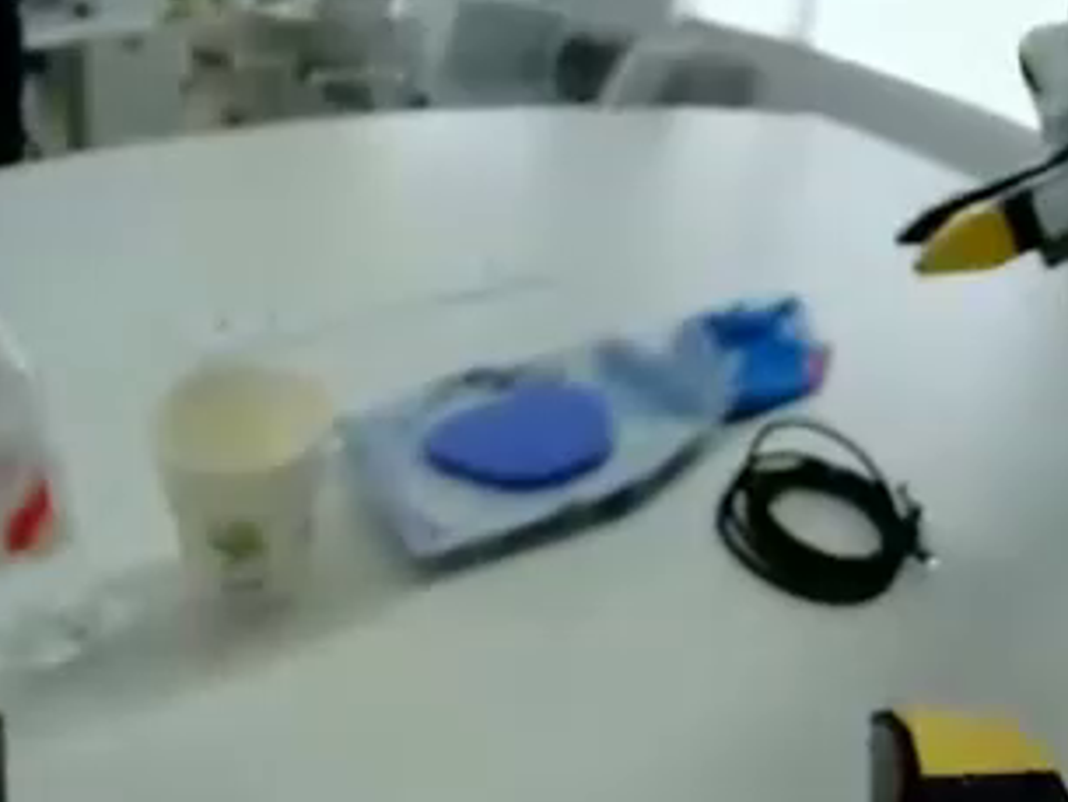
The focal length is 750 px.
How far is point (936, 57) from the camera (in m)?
1.763
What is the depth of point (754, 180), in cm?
98.8
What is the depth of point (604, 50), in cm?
229.4
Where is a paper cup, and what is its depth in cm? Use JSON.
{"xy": [243, 432], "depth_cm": 26.3}
